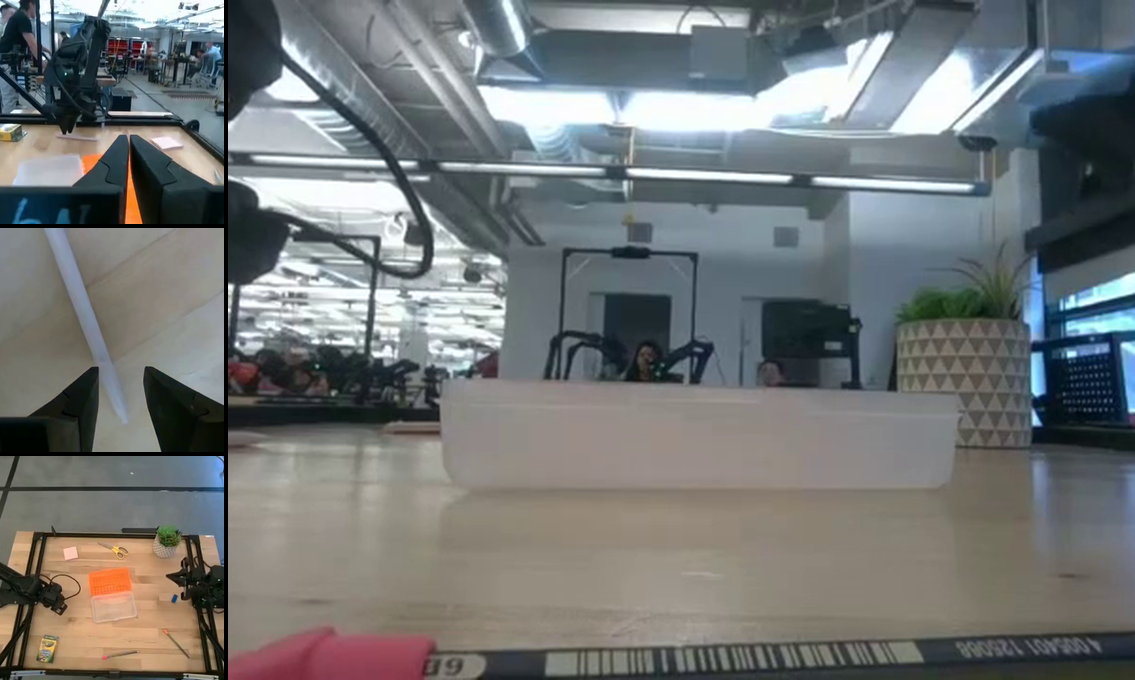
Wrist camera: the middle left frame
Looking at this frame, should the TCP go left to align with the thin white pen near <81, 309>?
yes

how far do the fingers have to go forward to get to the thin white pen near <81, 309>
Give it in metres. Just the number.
0.016

